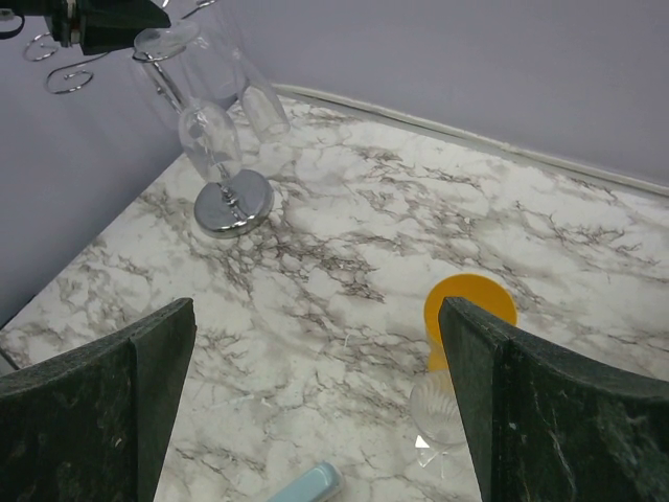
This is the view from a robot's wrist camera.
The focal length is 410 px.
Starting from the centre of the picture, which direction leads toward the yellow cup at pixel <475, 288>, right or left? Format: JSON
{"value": "right"}
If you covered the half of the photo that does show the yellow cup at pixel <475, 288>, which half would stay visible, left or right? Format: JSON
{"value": "left"}
